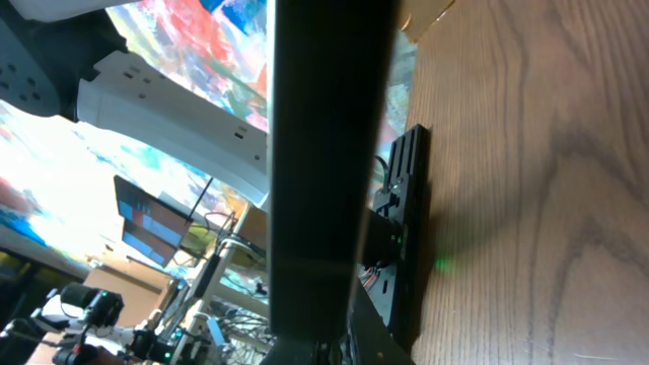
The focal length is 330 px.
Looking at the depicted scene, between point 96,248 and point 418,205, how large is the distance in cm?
349.9

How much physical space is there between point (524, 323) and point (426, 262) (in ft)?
0.415

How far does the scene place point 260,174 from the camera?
29.9 centimetres

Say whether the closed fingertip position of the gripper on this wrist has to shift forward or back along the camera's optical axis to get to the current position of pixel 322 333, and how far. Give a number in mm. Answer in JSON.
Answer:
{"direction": "back", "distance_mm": 32}

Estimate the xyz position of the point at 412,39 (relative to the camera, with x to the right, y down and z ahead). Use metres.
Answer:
(0.212, -0.332, 0.766)

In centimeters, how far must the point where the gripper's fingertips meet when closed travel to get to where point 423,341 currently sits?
25.9

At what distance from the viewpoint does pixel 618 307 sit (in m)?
0.195

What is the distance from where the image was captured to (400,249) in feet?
1.192

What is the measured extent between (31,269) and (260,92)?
4.178 meters

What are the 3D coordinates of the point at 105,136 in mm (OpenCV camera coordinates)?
(-994, -206, 1505)

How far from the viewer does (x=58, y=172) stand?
1.956 m

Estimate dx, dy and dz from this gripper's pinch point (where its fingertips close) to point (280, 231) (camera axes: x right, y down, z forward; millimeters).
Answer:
(-6, -27, -42)

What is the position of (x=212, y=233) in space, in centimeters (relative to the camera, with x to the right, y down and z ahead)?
(-59.9, 29.0, 180.6)

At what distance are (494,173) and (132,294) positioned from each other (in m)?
3.846

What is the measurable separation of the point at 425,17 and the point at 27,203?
3.161m

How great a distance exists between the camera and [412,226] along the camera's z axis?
38.6 cm

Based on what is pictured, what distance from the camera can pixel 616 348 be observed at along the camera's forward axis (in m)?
0.187

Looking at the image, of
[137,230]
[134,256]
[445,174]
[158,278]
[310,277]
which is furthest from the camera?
[158,278]

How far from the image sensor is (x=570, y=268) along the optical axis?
0.229 metres

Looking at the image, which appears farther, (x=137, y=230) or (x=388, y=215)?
(x=137, y=230)

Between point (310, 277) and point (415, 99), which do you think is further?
point (415, 99)

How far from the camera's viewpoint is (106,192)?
197.8 cm

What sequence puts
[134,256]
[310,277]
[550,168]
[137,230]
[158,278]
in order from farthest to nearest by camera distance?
[158,278]
[134,256]
[137,230]
[550,168]
[310,277]

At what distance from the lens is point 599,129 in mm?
263

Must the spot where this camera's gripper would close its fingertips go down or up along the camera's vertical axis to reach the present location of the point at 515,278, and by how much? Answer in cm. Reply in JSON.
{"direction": "down", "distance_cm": 4.3}

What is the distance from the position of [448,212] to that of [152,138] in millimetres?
309

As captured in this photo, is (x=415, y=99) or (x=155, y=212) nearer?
(x=415, y=99)
